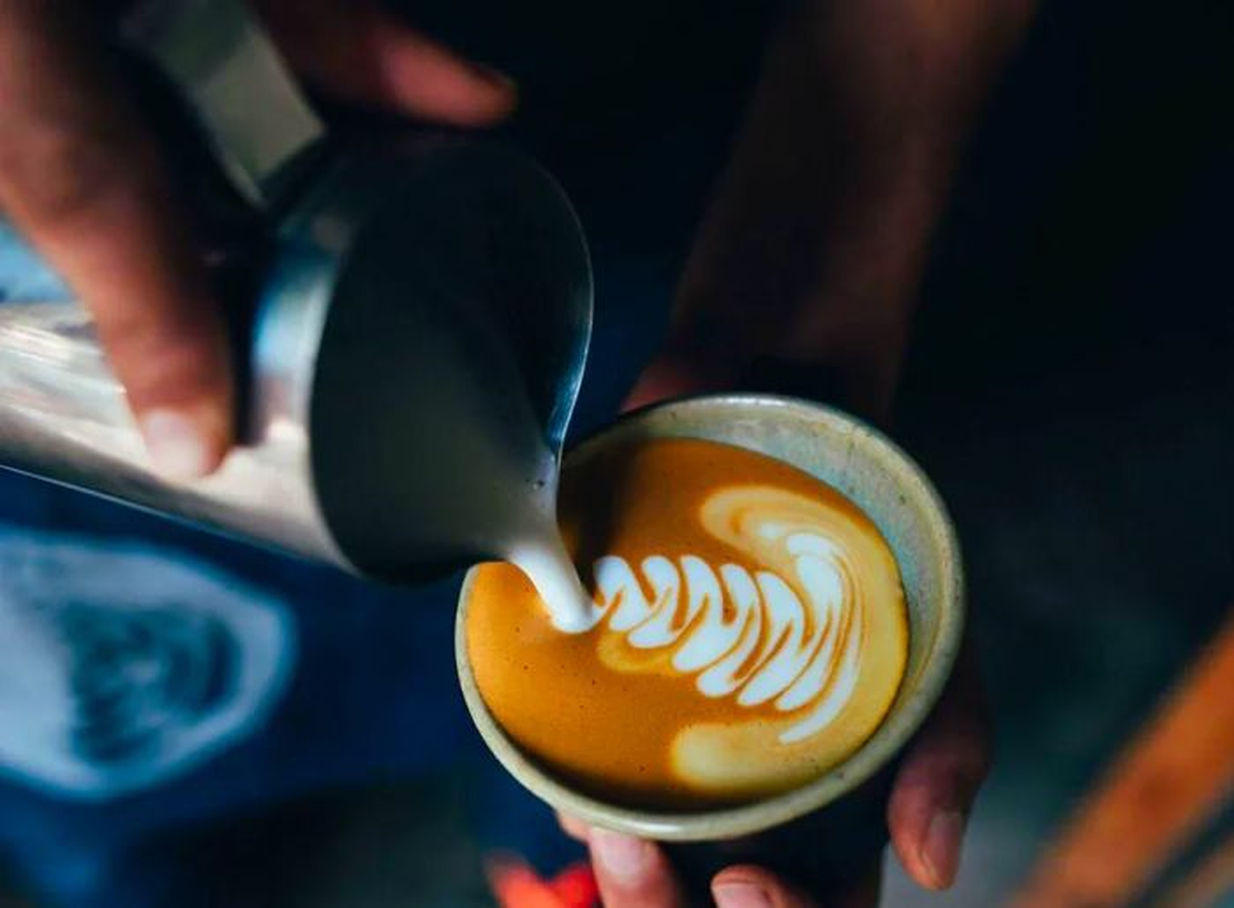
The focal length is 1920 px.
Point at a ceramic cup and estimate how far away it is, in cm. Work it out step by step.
Position in the image: (896, 522)
Endpoints: (621, 829), (892, 445)
Size in the image = √((892 − 621)² + (829 − 445)²) = 470 px
True size ≈ 9.3 cm
Distance from the camera = focal length × true size / size in the image = 1920 × 9.3 / 470 = 38.0 cm
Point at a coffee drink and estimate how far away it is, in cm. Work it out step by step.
Position in the image: (695, 630)
Endpoints: (473, 669), (899, 591)
Size in the image = √((899 − 473)² + (669 − 591)²) = 433 px
True size ≈ 8.8 cm
Distance from the camera = focal length × true size / size in the image = 1920 × 8.8 / 433 = 39.0 cm
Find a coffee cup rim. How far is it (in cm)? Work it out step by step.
Position in the image: (829, 778)
Endpoints: (568, 813), (942, 506)
Size in the image = √((942 − 568)² + (813 − 506)²) = 484 px
True size ≈ 8.6 cm
Distance from the camera = focal length × true size / size in the image = 1920 × 8.6 / 484 = 34.1 cm
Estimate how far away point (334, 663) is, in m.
0.503
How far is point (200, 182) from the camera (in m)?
0.289
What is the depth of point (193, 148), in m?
0.287
